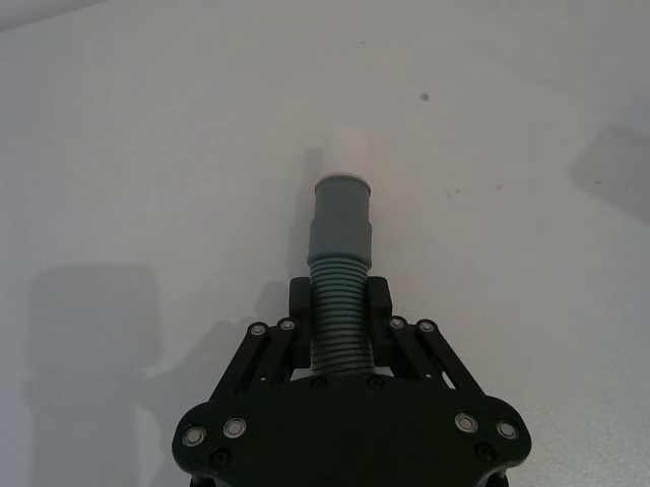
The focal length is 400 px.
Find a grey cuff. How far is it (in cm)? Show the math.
Position in the image: (340, 219)
Edge pixels: (312, 219), (369, 222)
Span in the image = sqrt((369 - 312)^2 + (222 - 219)^2) = 57 px
True span: about 2.6 cm
Distance from the camera = focal length * true span / span in the image = 400 * 2.6 / 57 = 18.2 cm
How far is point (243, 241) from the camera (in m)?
0.210
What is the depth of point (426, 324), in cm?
14.9
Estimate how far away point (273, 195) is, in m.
0.222
